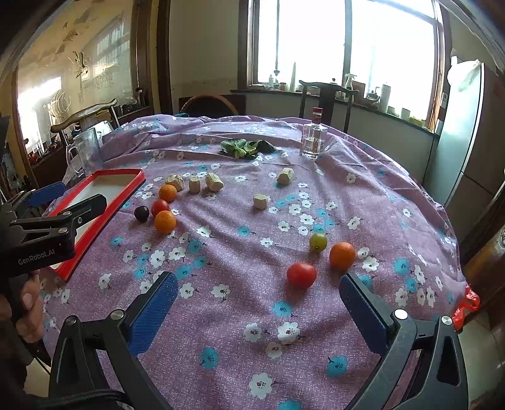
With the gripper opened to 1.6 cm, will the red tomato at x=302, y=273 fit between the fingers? No
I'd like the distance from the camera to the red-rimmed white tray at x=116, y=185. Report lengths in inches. 15.2
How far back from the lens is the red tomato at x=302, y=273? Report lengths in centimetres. 20.6
